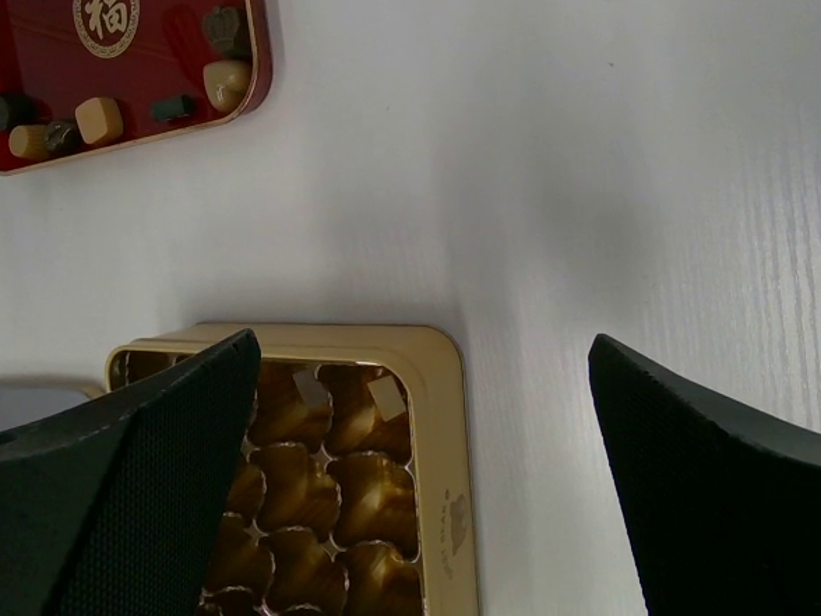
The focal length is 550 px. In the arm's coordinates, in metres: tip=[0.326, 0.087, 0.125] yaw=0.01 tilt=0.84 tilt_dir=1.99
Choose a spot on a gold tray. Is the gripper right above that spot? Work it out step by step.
Gold tray: pixel (348, 521)
Spot straight below the gripper: (523, 294)
Error right in the picture ≈ -0.069 m
Error up in the picture ≈ -0.106 m
Picture right, in the arm's axes = (cos(yaw), sin(yaw)) = (cos(0.01), sin(0.01)) = (1.000, 0.010)
Picture up, in the arm's axes = (-sin(yaw), cos(yaw)) = (-0.010, 1.000)
Move = error right × picture right + error up × picture up = -0.069 × (1.000, 0.010) + (-0.106) × (-0.010, 1.000) = (-0.068, -0.107) m
Target = tip + move = (0.326, 0.087) + (-0.068, -0.107) = (0.258, -0.020) m
Distance to move = √((-0.068)² + (-0.107)²) = 0.127 m
Lined up (within 0.02 m)? 0.127 ≥ 0.02, so no
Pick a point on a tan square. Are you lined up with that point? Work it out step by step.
Tan square: pixel (99, 119)
Spot straight below the gripper: (523, 294)
Error right in the picture ≈ -0.250 m
Error up in the picture ≈ 0.090 m
Picture right, in the arm's axes = (cos(yaw), sin(yaw)) = (cos(0.01), sin(0.01)) = (1.000, 0.010)
Picture up, in the arm's axes = (-sin(yaw), cos(yaw)) = (-0.010, 1.000)
Move = error right × picture right + error up × picture up = -0.250 × (1.000, 0.010) + 0.090 × (-0.010, 1.000) = (-0.251, 0.087) m
Target = tip + move = (0.326, 0.087) + (-0.251, 0.087) = (0.075, 0.174) m
Distance to move = √((-0.251)² + 0.087²) = 0.266 m
Lined up (within 0.02 m)? 0.266 ≥ 0.02, so no
